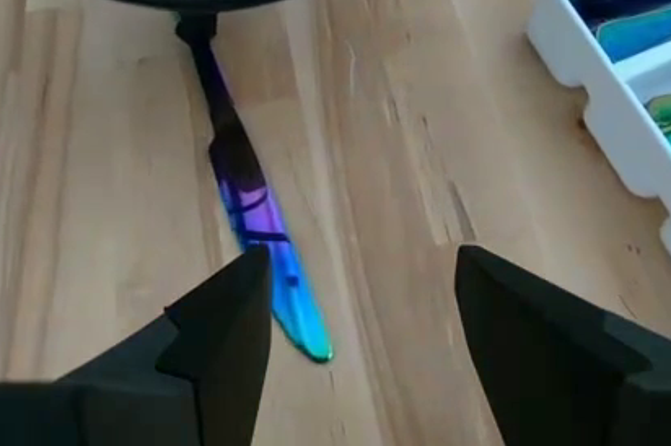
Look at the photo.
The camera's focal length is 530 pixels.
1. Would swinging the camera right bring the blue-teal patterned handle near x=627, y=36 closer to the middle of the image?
yes
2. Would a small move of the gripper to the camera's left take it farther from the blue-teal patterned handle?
yes
